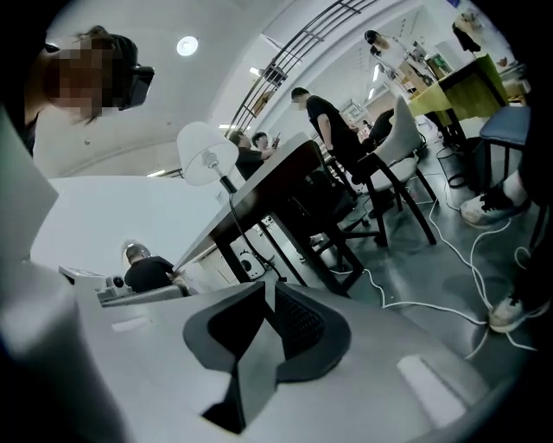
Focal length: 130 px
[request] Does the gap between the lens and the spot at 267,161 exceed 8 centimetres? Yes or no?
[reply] yes
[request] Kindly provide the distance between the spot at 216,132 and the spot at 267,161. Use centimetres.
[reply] Around 33.6 centimetres, point to point.
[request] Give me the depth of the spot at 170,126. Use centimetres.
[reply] I'd say 360.0 centimetres.
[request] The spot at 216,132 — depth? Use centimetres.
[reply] The spot at 216,132 sits about 36.6 centimetres away.
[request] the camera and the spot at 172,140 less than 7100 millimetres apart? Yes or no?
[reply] yes
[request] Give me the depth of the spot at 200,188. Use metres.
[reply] It's about 2.384 metres away.
